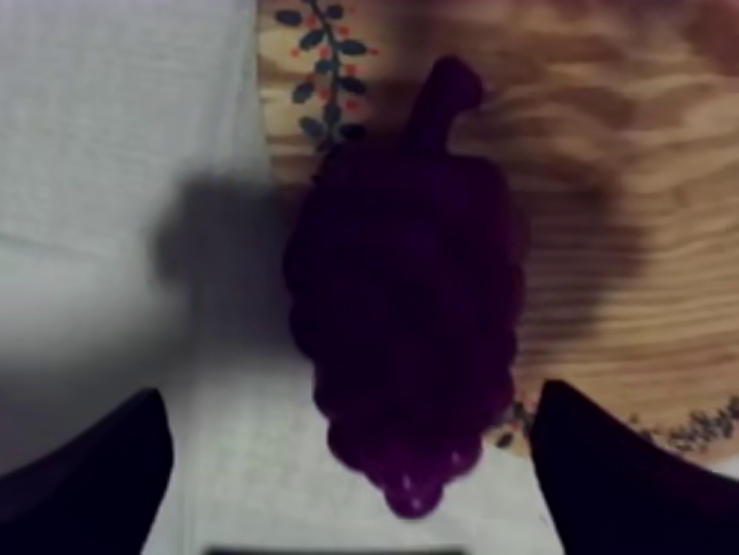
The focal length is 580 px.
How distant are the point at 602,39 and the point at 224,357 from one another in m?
0.166

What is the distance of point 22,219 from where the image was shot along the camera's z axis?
17.9cm

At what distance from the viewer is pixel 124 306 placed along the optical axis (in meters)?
0.190

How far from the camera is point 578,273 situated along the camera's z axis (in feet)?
0.600

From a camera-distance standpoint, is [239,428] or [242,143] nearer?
[242,143]

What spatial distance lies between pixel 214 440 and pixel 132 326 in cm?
5.4

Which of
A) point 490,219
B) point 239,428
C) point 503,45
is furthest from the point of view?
point 239,428

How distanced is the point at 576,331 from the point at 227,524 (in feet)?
0.536

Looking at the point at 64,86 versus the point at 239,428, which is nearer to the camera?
the point at 64,86

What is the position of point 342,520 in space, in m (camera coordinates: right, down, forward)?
(-0.011, 0.101, 0.224)

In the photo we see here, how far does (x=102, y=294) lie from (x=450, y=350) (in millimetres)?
127

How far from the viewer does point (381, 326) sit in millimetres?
137

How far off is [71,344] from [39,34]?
114mm

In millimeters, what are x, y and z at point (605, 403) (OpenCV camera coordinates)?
(86, 46, 194)

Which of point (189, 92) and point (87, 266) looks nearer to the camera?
point (189, 92)

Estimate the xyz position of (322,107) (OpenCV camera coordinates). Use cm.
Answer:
(-1.4, -4.9, 16.0)

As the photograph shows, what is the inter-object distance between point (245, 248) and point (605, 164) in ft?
0.392

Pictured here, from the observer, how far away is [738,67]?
159 mm

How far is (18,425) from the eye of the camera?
8.34 inches

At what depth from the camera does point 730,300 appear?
0.603ft

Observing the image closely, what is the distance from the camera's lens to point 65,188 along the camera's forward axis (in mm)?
175

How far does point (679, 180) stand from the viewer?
0.565 feet

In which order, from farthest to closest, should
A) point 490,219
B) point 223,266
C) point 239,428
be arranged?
point 239,428, point 223,266, point 490,219
